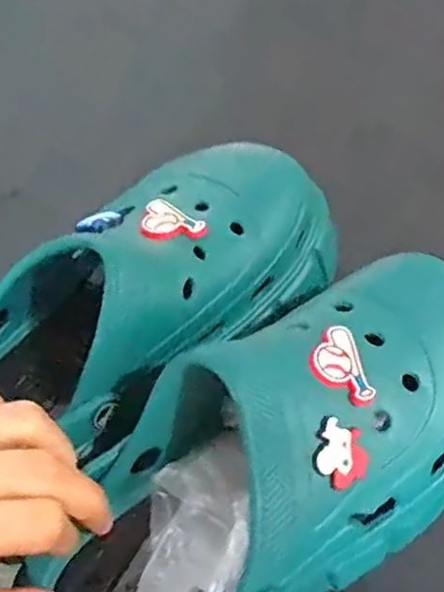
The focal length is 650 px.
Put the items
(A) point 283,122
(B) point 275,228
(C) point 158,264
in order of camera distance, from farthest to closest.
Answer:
(A) point 283,122, (B) point 275,228, (C) point 158,264

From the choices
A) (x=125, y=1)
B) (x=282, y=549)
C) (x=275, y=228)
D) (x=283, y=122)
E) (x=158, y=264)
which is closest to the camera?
(x=282, y=549)

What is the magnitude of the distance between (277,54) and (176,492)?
393 mm

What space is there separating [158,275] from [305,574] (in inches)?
5.73

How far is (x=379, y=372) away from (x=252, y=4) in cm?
39.0

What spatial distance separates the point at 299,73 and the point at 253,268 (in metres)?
0.264

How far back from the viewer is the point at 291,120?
1.717 feet

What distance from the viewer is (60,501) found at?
247 millimetres

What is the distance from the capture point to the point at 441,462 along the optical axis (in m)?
0.277

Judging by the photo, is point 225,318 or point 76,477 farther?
point 225,318

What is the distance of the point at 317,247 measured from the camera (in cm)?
36.0

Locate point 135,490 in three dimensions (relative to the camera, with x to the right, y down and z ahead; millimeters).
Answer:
(-39, 88, 290)

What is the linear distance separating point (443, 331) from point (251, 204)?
0.389 feet

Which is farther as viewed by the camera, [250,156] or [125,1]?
[125,1]

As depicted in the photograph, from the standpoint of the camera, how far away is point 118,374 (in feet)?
0.969

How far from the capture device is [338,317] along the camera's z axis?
292 mm

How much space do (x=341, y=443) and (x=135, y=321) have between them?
10.6 centimetres

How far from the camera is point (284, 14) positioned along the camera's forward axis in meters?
0.551

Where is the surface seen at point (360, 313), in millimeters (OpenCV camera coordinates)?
(63, 8, 295)

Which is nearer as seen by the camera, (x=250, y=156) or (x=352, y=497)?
(x=352, y=497)

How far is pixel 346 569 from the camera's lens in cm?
27.4

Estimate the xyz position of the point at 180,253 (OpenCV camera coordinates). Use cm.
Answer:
(-1.9, -1.9, 31.3)

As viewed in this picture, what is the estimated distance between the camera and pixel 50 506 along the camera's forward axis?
9.41 inches
